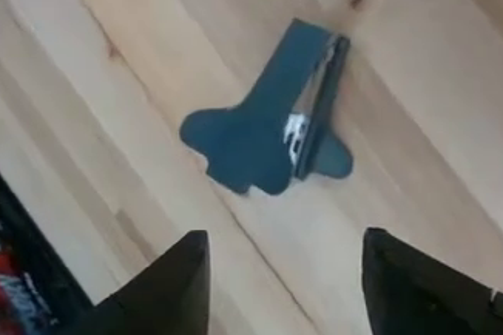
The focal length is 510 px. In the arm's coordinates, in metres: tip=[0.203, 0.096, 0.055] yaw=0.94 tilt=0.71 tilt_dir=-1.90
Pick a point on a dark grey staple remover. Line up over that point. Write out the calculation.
Dark grey staple remover: at (275, 128)
Where the gripper would land: (419, 150)
Offset right in the image ≈ -0.027 m
Offset up in the image ≈ 0.011 m
Image right, in the arm's axes = (cos(yaw), sin(yaw)) = (cos(0.94), sin(0.94)) = (0.590, 0.808)
Image up, in the arm's axes = (-sin(yaw), cos(yaw)) = (-0.808, 0.590)
Move = offset right × image right + offset up × image up = -0.027 × (0.590, 0.808) + 0.011 × (-0.808, 0.590) = (-0.025, -0.015) m
Target = tip + move = (0.203, 0.096) + (-0.025, -0.015) = (0.178, 0.081) m
Distance to move = √((-0.025)² + (-0.015)²) = 0.029 m
Lined up before moving (within 0.02 m)? 0.029 ≥ 0.02, so no
